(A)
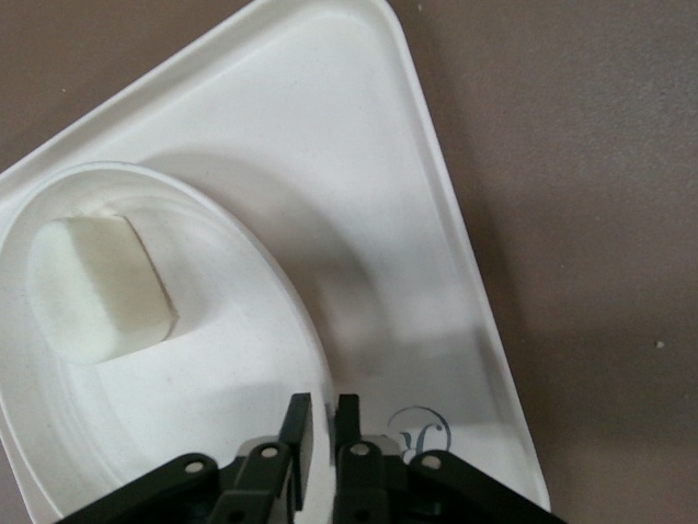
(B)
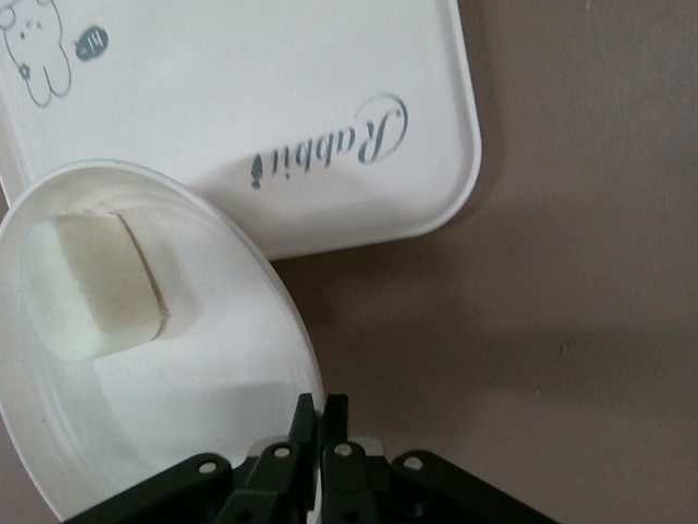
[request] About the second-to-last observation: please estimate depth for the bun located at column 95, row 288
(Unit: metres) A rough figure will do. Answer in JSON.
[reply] {"value_m": 0.17}
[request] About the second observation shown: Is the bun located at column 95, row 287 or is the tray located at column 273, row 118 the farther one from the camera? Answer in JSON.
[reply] {"value": "tray"}
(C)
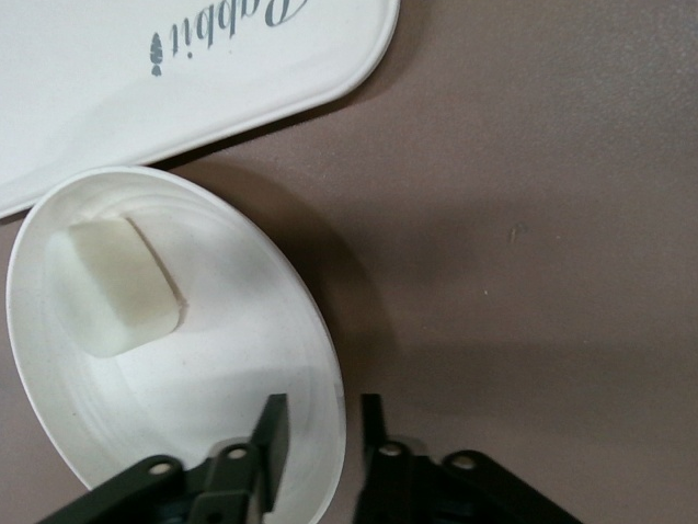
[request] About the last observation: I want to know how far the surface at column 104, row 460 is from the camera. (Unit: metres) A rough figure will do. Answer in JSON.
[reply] {"value_m": 0.25}
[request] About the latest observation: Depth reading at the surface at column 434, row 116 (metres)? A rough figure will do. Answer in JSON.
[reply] {"value_m": 0.15}
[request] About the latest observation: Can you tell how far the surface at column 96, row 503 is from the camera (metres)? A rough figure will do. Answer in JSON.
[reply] {"value_m": 0.10}
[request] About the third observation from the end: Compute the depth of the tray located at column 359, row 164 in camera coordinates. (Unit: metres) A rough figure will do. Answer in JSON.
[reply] {"value_m": 0.15}
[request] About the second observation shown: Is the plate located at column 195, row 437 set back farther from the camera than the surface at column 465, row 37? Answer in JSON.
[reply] {"value": true}
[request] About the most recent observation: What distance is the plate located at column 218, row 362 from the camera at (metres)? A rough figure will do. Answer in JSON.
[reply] {"value_m": 0.21}
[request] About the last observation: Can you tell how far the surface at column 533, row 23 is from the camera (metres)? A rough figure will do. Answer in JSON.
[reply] {"value_m": 0.13}
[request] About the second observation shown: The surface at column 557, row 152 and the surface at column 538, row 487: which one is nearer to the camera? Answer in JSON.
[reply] {"value": "surface at column 557, row 152"}
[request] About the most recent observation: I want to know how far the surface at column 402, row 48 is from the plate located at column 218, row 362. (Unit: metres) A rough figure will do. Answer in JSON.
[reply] {"value_m": 0.16}
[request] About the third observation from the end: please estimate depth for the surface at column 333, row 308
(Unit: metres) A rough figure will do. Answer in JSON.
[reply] {"value_m": 0.17}
